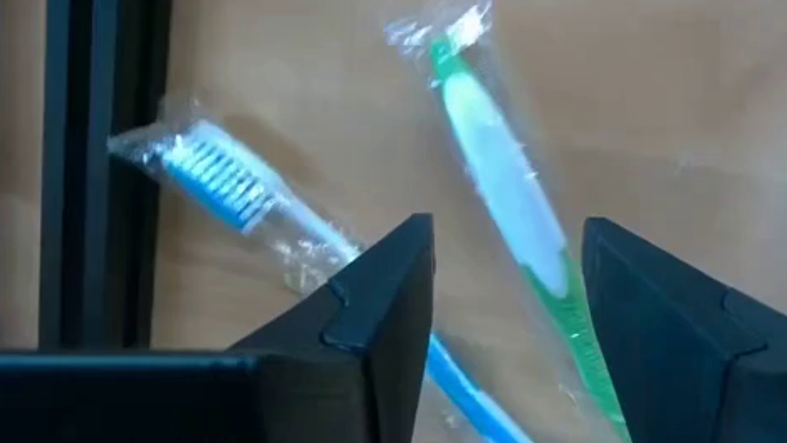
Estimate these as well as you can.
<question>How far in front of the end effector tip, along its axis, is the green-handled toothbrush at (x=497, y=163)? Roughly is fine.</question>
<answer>about 3cm</answer>
